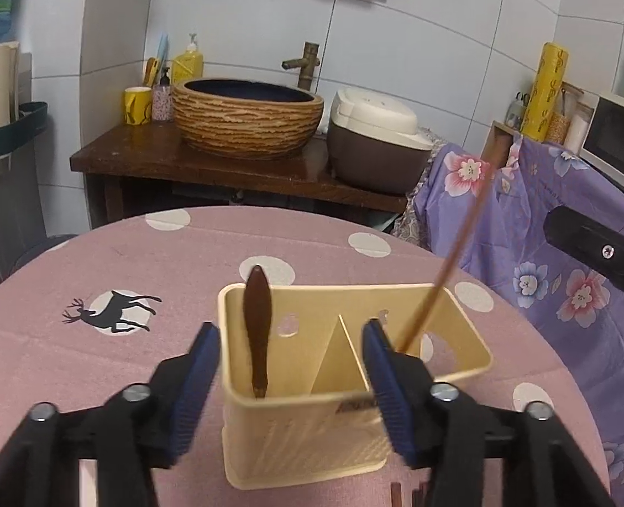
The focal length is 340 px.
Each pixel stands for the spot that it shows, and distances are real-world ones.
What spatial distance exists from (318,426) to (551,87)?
1.217 metres

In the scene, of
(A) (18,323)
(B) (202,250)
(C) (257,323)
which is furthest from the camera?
(B) (202,250)

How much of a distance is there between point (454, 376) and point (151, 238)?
16.44 inches

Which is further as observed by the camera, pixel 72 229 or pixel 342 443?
pixel 72 229

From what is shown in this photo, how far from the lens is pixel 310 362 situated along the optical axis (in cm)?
21.5

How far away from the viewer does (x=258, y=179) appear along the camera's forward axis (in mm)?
688

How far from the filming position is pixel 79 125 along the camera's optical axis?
62.6cm

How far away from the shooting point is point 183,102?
658mm

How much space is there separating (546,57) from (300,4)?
2.735ft

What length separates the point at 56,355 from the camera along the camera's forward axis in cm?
25.1

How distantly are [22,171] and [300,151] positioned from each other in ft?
2.422

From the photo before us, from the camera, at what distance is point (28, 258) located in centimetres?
65.8

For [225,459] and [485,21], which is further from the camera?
[485,21]

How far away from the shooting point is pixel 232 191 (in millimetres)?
849

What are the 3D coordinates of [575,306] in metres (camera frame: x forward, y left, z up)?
(0.639, -0.648, -0.134)

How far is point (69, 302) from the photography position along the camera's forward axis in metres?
0.306

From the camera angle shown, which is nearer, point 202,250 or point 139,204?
point 202,250

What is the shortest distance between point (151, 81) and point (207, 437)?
1013 millimetres

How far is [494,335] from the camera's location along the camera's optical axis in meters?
0.414

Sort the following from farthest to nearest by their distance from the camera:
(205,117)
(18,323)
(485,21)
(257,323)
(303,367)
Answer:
(485,21) > (205,117) > (18,323) > (303,367) > (257,323)

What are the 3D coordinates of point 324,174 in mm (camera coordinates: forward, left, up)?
(751, -28, 178)

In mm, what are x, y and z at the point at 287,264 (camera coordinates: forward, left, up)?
(456, 33, -14)

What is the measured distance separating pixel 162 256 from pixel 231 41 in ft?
2.719
